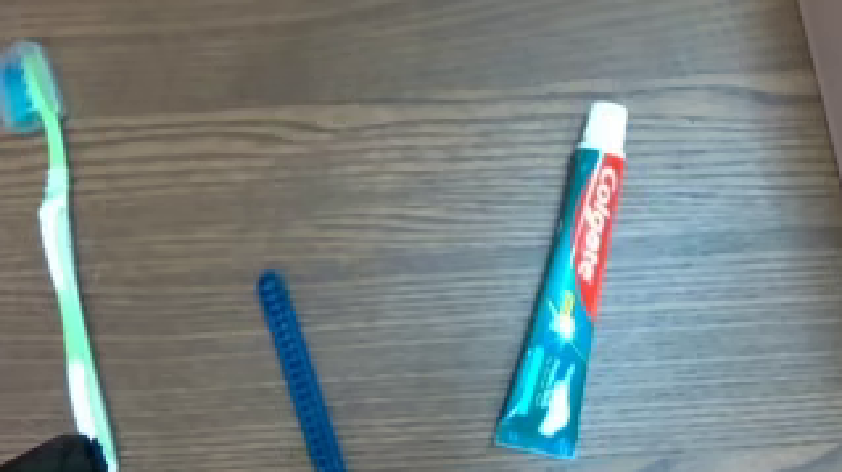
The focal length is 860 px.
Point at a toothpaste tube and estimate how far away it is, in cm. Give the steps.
Location: (542, 410)
Edges: (534, 453), (595, 105)
Apparent size = sqrt((595 - 534)**2 + (453 - 105)**2) = 353 px
True size ~ 14.4 cm
Depth = focal length * true size / apparent size = 860 * 14.4 / 353 = 35.1 cm
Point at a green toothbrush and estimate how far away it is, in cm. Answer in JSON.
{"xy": [19, 69], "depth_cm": 36.6}
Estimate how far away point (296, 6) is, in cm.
39.2
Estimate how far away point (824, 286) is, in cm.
36.7
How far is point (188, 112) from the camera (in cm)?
37.7
